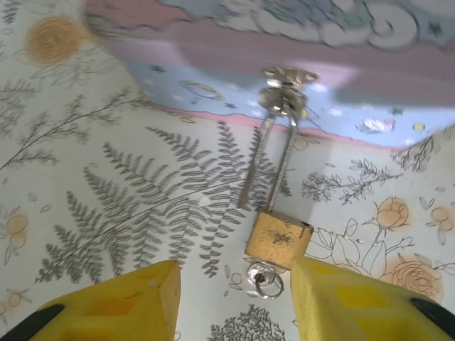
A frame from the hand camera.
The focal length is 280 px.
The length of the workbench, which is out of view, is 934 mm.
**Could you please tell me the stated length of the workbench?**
934 mm

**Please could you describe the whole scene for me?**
A pastel box with a cloud design and a metal latch sits at the top of the photo, with a brass-coloured padlock hanging from the latch. A key with a small ring is at the bottom of the padlock. They rest on a pale surface printed with ferns and flowers, and two gripper fingers reach in from the bottom edge.

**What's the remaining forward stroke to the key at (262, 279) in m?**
about 0.043 meters

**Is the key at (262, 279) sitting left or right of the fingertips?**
right

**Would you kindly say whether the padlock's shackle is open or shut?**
The padlock's shackle is open, with one leg out of the body.

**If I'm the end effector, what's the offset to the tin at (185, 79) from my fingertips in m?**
left: 0.023 meters, up: 0.053 meters and forward: 0.071 meters

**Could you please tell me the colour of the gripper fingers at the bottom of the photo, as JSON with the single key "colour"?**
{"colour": "yellow"}

